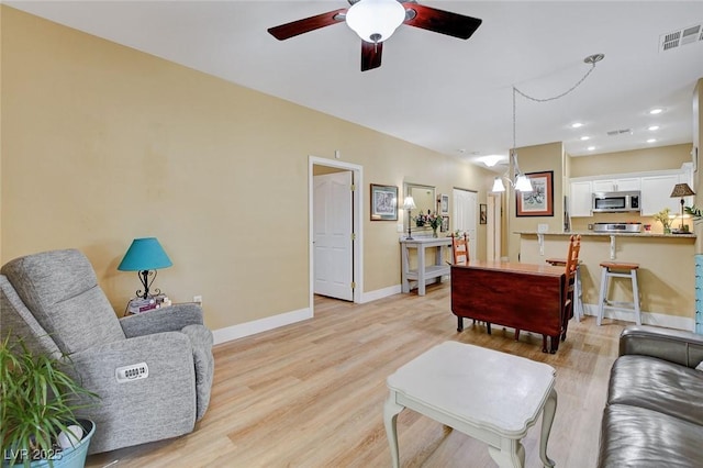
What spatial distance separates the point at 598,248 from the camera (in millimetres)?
4129

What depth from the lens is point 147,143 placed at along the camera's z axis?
278 cm

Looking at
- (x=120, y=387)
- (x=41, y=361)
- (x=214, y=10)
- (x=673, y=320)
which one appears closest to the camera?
(x=41, y=361)

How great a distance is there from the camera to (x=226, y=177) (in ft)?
10.8

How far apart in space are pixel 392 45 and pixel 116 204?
8.59 feet

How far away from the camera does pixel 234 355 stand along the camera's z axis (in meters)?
2.98

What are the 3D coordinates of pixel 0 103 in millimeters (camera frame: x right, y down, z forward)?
(-2356, -874, 2137)

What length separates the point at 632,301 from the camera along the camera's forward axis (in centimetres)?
392

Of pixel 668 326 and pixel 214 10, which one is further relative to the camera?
pixel 668 326

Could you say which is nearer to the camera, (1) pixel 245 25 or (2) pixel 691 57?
(1) pixel 245 25

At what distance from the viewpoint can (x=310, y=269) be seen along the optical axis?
4.15 metres

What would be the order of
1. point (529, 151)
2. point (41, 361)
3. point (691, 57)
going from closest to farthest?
1. point (41, 361)
2. point (691, 57)
3. point (529, 151)

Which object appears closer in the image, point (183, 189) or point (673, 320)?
point (183, 189)

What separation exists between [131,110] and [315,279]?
3516 mm

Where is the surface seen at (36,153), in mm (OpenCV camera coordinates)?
(-2238, -574, 2264)

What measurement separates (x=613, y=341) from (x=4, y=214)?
5299 millimetres

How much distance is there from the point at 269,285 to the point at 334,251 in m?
1.58

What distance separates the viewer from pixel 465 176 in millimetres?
7492

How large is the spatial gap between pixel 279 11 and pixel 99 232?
217 centimetres

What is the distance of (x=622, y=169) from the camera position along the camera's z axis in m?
6.19

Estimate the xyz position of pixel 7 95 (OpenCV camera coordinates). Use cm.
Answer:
(-234, -94, 216)

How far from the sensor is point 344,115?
4.35m

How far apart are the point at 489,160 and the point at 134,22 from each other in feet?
17.8
